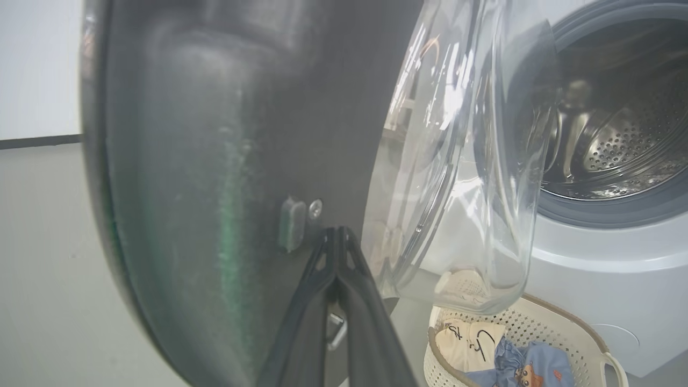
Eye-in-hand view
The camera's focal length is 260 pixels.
[request] Looking at this photo, what's the depth of the point at (x=596, y=313), in cm? Roughly is fine. Write numbers in words.
[reply] Forty-six centimetres.
[request] Tell me the distance from the viewpoint to the point at (x=624, y=366). In cm, please. Roughly is fine. Write numbers in words.
[reply] Forty-eight centimetres.
[request] What is the distance between the camera and the point at (x=608, y=309), in cm? Roughly is fine. Write numbers in words.
[reply] Forty-five centimetres.
